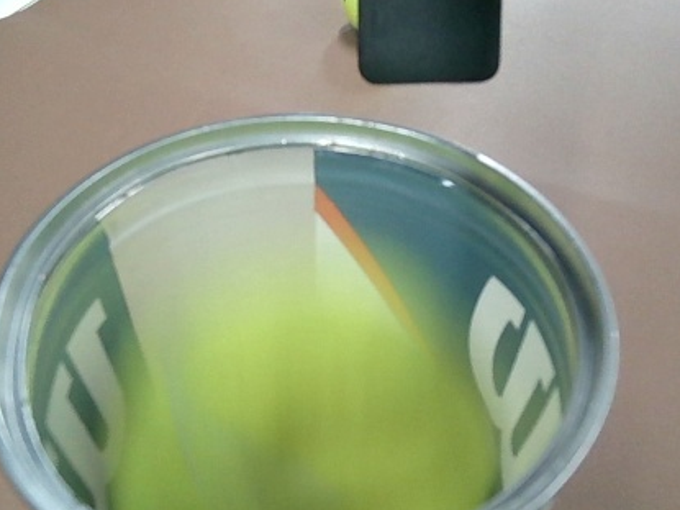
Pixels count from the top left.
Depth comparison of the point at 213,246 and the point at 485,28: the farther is the point at 485,28.
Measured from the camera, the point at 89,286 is 11.3 cm away.
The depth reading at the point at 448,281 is 12.9 cm.
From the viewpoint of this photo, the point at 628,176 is 43.6 cm away.
